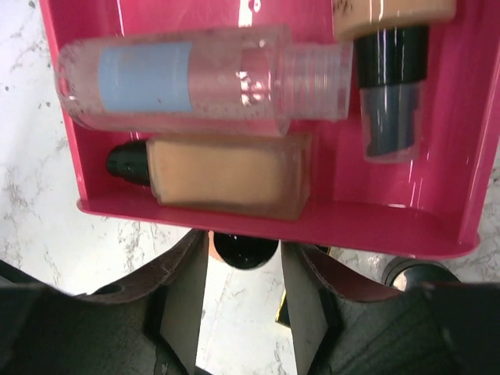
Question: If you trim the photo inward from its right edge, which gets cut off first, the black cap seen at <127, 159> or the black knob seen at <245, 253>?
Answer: The black knob

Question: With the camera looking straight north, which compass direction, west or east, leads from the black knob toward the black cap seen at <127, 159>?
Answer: West

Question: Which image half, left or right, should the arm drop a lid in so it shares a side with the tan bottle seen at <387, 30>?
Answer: Right

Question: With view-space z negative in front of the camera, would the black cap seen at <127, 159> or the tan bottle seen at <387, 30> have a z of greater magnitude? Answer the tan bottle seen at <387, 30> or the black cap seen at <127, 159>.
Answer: The black cap

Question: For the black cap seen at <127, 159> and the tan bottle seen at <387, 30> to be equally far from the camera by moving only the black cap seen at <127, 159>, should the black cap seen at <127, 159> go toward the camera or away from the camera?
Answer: Toward the camera

